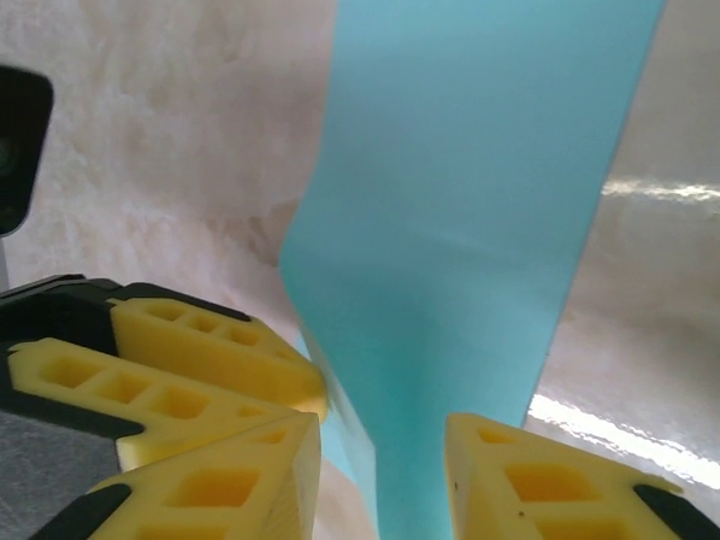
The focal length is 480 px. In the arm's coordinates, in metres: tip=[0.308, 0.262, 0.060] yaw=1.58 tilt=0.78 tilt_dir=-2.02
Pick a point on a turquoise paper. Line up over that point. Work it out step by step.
Turquoise paper: pixel (483, 82)
Going straight down, the gripper lands at: (503, 364)
Offset right in the picture ≈ -0.006 m
Offset up in the picture ≈ 0.076 m
Picture right, in the arm's axes = (cos(yaw), sin(yaw)) = (cos(1.58), sin(1.58)) = (-0.009, 1.000)
Picture up, in the arm's axes = (-sin(yaw), cos(yaw)) = (-1.000, -0.009)
Move = offset right × picture right + offset up × picture up = -0.006 × (-0.009, 1.000) + 0.076 × (-1.000, -0.009) = (-0.076, -0.007) m
Goal = tip + move = (0.308, 0.262) + (-0.076, -0.007) = (0.232, 0.255) m
Length of the move = √((-0.076)² + (-0.007)²) = 0.076 m
Lined up already (within 0.02 m)? 0.076 ≥ 0.02, so no
